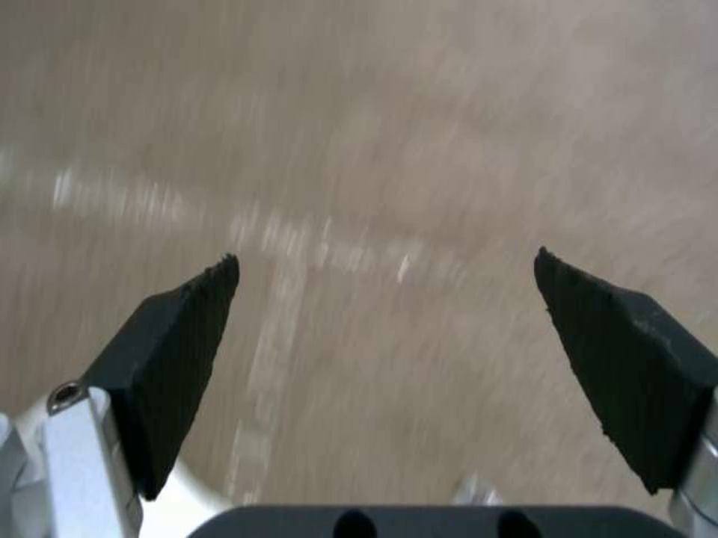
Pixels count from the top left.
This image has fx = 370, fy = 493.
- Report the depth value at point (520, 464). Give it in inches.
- Estimated at 17.2 in.
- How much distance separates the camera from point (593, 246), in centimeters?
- It's 59.4 cm away.
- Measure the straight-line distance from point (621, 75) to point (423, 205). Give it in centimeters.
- 58.7 cm
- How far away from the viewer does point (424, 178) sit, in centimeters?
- Roughly 60.9 cm.
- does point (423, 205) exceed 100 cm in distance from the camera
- no
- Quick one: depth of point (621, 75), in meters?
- It's 0.813 m away.
